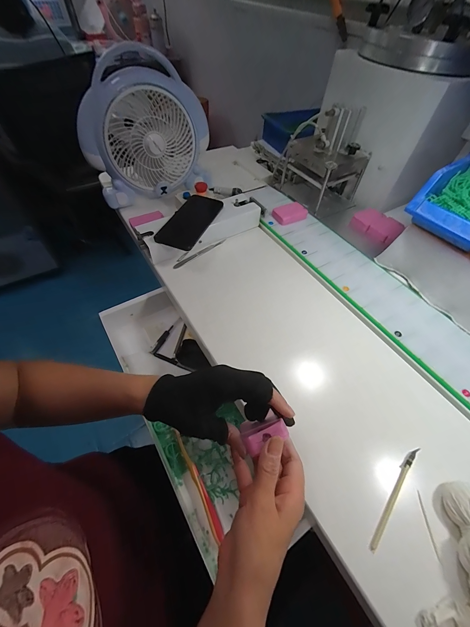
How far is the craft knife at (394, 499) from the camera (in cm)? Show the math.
Opposite edges: (414, 449), (370, 550)
Real span across the line of sight ≈ 12.8 cm
Span in the image = √((414 − 370)² + (550 − 449)²) = 110 px
Focal length ≈ 260 px
Distance from the camera = focal length × real span / span in the image = 260 × 12.8 / 110 = 30.3 cm
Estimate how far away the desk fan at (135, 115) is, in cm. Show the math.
Opposite edges: (123, 41), (123, 207)
Real span across the line of sight ≈ 35.4 cm
Span in the image = 207 − 41 = 166 px
Distance from the camera = focal length × real span / span in the image = 260 × 35.4 / 166 = 55.4 cm
